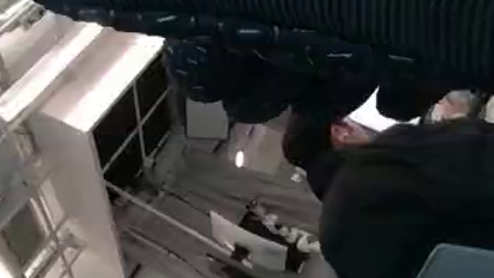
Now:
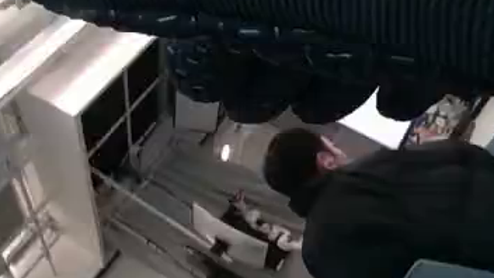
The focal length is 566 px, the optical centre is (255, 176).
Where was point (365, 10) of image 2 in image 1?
on the gripper
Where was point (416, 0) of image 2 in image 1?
on the gripper
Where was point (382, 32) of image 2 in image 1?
on the gripper
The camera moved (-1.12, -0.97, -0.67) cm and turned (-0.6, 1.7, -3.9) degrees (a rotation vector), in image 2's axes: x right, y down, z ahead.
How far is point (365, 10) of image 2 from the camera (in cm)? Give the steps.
Match in image 1: it moves with the camera, so can't triangulate
Depth: about 7.1 cm
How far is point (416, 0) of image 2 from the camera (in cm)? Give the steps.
Match in image 1: it moves with the camera, so can't triangulate
Depth: about 6.8 cm
